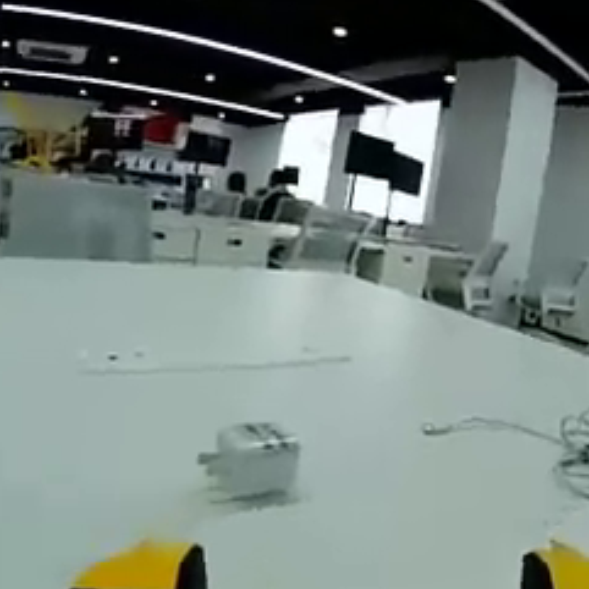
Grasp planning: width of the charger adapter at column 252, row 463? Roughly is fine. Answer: 0.06 m
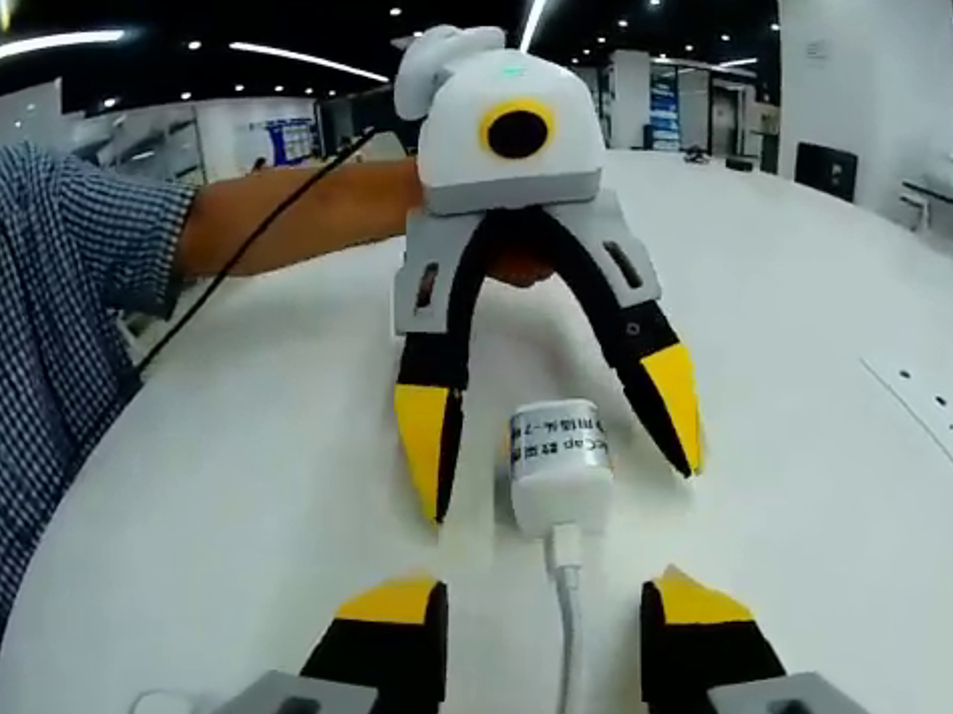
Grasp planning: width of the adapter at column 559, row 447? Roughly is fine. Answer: 0.03 m
